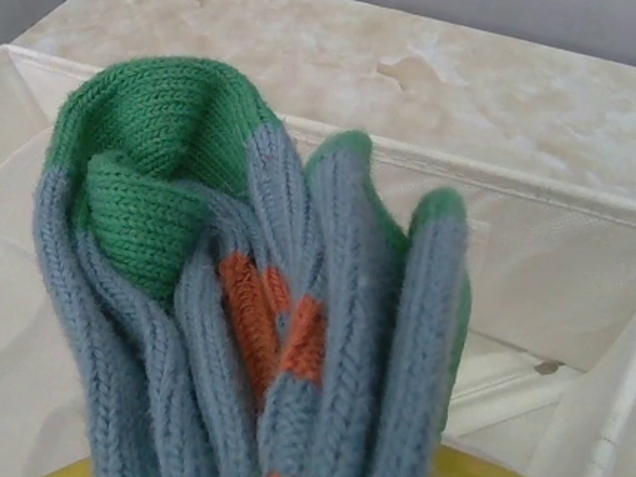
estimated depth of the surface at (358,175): 7.3 cm
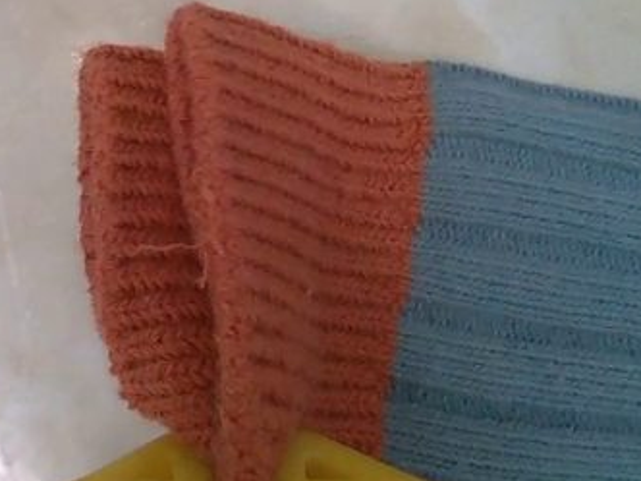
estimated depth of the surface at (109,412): 11.7 cm
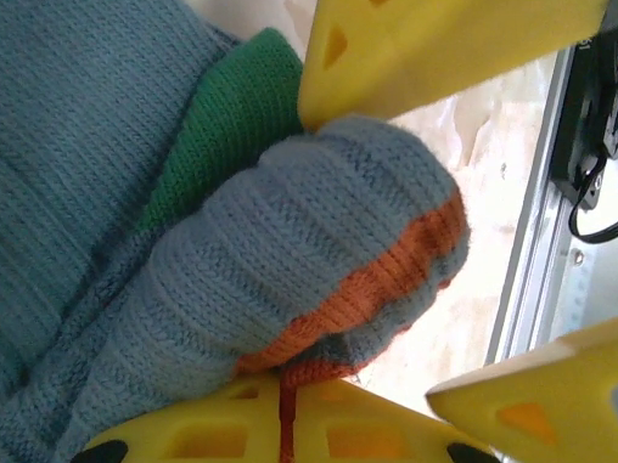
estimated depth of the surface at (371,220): 6.5 cm
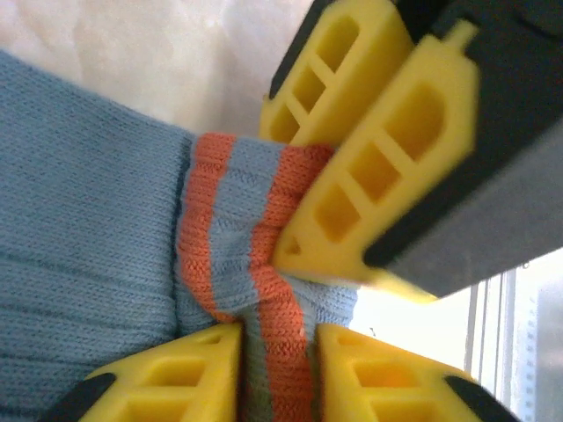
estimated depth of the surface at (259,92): 12.8 cm
